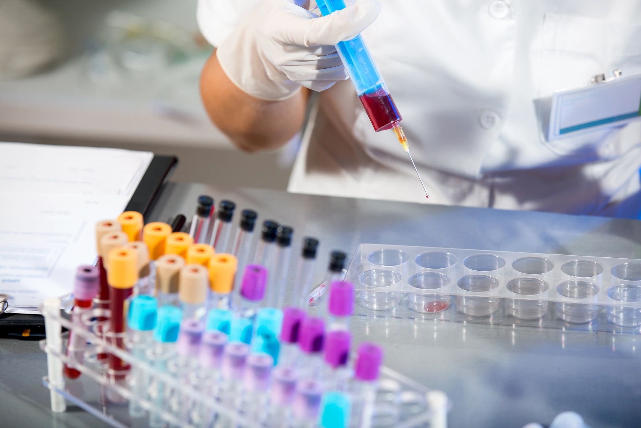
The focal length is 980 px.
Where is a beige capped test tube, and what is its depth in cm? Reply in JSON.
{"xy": [193, 291], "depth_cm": 53.6}
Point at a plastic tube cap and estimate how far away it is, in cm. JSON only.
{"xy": [122, 267], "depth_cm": 53.9}
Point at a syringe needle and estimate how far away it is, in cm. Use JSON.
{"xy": [407, 149], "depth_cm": 67.8}
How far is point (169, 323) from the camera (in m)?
0.536
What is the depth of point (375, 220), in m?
0.805
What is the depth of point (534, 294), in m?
0.681
